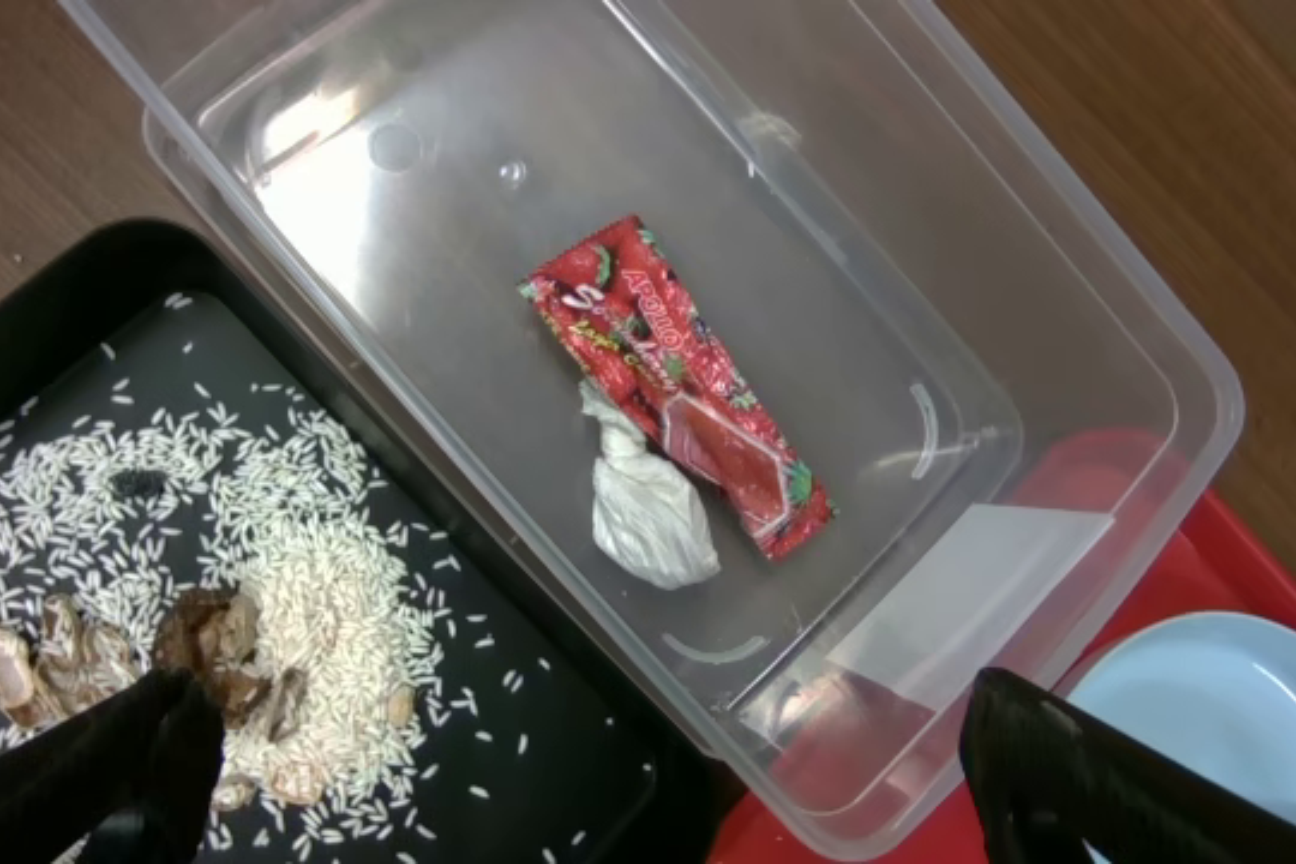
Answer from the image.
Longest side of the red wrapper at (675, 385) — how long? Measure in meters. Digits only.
0.136
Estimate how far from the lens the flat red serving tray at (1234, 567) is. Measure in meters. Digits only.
0.326
